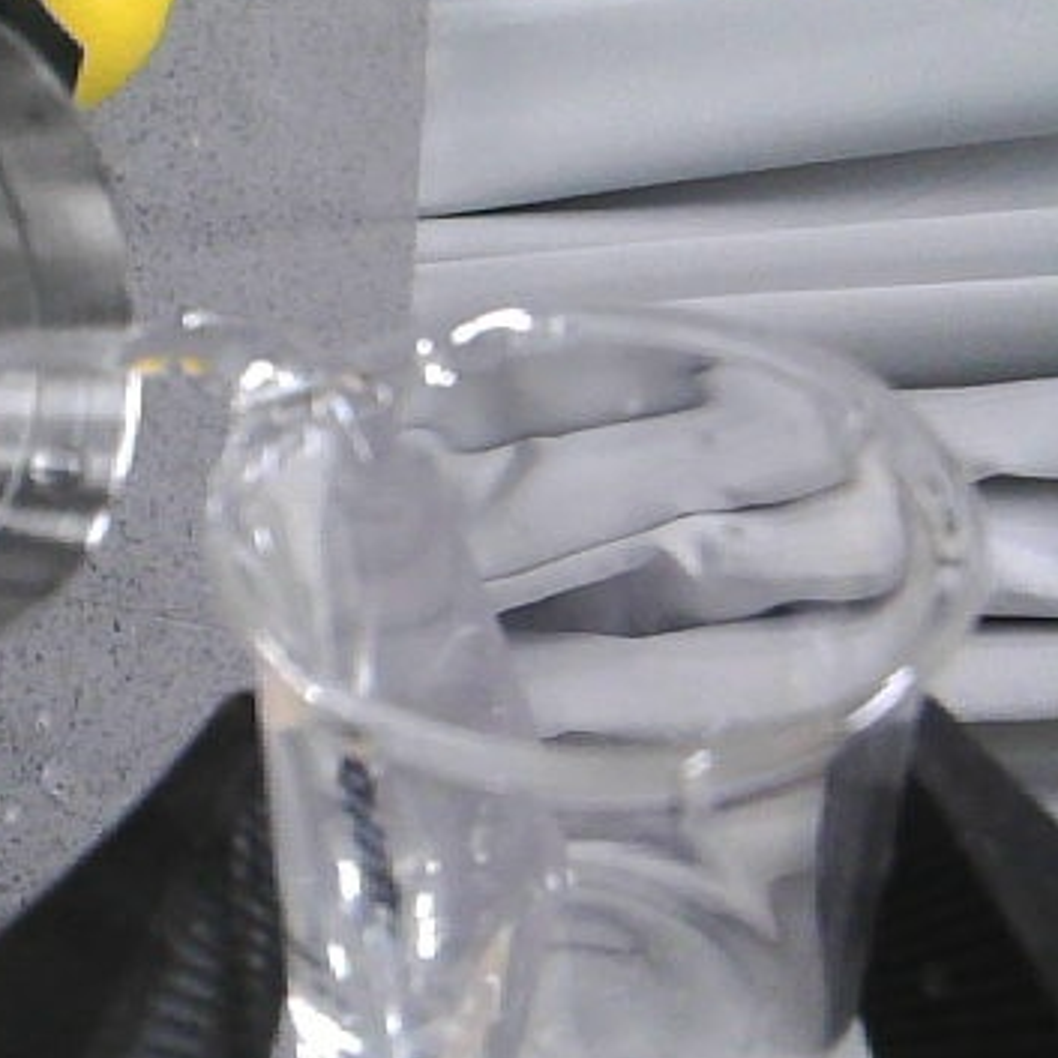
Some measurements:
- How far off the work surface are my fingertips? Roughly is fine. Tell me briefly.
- The tips are 21 cm up.
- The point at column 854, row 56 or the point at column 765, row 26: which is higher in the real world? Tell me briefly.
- It's the point at column 854, row 56.
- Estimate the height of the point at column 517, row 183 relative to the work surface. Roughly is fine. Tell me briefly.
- It's 5 cm up.
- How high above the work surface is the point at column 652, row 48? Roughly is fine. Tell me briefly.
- It's 11 cm up.
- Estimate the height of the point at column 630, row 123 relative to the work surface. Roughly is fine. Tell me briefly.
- It's 10 cm up.
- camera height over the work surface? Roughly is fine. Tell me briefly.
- The camera is at 24 cm.
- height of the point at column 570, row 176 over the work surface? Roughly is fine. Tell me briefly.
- Its height is 7 cm.
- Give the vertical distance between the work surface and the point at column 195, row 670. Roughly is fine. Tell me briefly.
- It's 0 cm up.
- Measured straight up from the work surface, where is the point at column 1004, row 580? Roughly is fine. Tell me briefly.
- It's 25 cm up.
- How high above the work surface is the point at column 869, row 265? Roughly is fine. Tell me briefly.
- Its height is 21 cm.
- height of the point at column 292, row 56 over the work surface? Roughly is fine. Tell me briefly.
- Its height is 0 cm.
